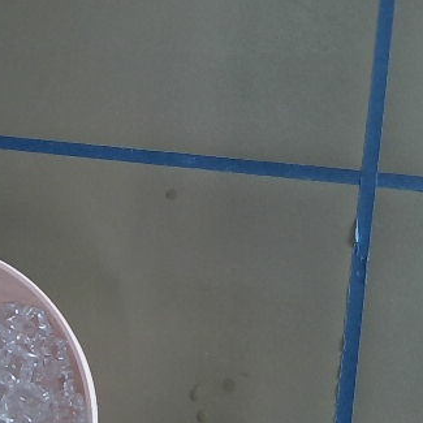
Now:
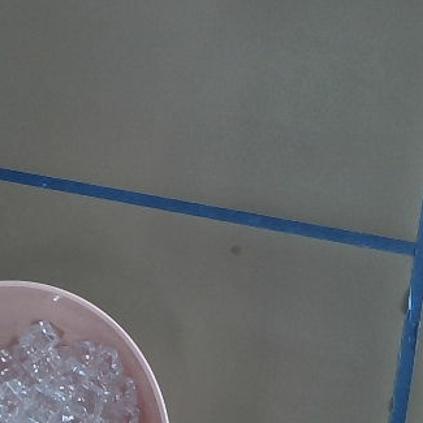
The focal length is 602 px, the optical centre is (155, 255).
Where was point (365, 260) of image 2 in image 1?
[307, 194]
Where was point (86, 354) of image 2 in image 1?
[10, 317]
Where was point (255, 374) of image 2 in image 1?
[198, 324]
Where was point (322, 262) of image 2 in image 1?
[262, 199]
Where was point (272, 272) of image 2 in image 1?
[210, 215]
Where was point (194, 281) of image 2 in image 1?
[128, 231]
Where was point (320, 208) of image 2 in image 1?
[258, 142]
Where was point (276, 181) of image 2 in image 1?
[209, 117]
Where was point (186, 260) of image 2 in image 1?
[119, 210]
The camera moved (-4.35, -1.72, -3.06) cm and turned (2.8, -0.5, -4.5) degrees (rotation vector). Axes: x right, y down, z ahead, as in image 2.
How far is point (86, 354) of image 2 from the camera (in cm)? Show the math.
In image 1: (10, 317)
Lens distortion: small
With the camera's turn undone = (10, 317) rotated by (-2.8, 0.5, 4.5) degrees = (9, 335)
Shift in x = 9 - 86 = -77 px
Pixels from centre = 9 - 155 = -146 px
Depth = (focal length * move right - pixels from centre * move ahead) / shift = (602 * (-4.35) - (-146) * (-3.06)) / (-77) = (-2618.7 - 446.76) / (-77) = -3065.46 / (-77) = 39.8 cm
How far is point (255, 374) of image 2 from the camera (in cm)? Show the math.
In image 1: (198, 324)
Lens distortion: small
With the camera's turn undone = (198, 324) rotated by (-2.8, 0.5, 4.5) degrees = (197, 357)
Shift in x = 197 - 255 = -58 px
Pixels from centre = 197 - 155 = 42 px
Depth = (focal length * move right - pixels from centre * move ahead) / shift = (602 * (-4.35) - 42 * (-3.06)) / (-58) = (-2618.7 - (-128.52)) / (-58) = -2490.18 / (-58) = 42.9 cm
